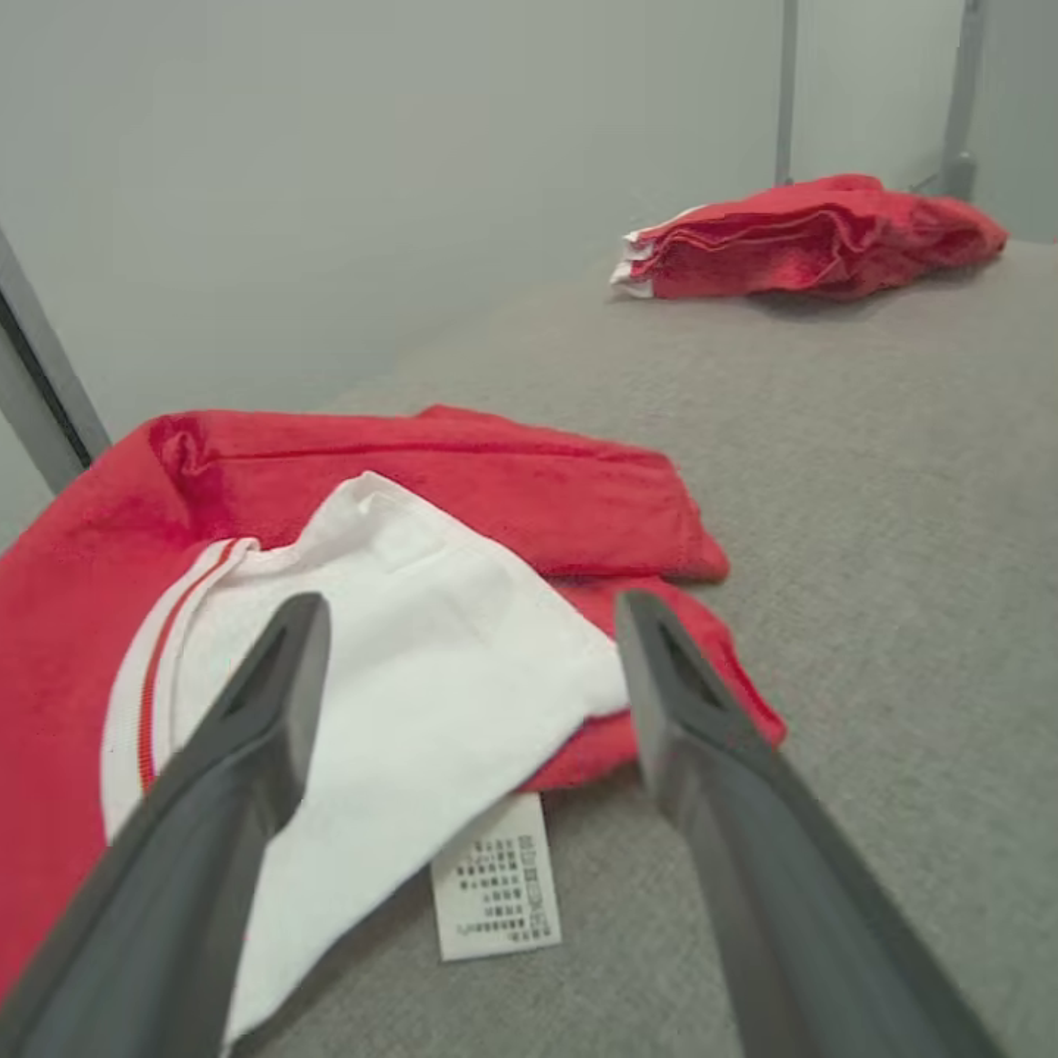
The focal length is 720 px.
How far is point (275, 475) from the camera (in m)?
0.239
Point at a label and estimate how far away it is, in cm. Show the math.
Location: (495, 888)
Opposite edges: (431, 887), (552, 868)
Span in the image = sqrt((552 - 431)^2 + (887 - 868)^2) = 122 px
Physical span: about 2.6 cm
Depth = focal length * physical span / span in the image = 720 * 2.6 / 122 = 15.3 cm
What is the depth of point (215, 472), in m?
0.240
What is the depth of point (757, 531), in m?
0.230
